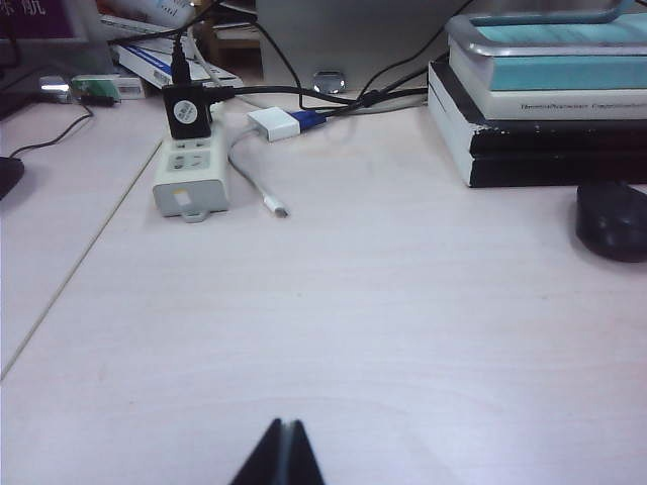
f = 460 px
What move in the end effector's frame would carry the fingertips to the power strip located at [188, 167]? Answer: left: 11.0 centimetres, then down: 4.7 centimetres, then forward: 29.1 centimetres
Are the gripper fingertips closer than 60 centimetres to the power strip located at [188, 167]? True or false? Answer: true
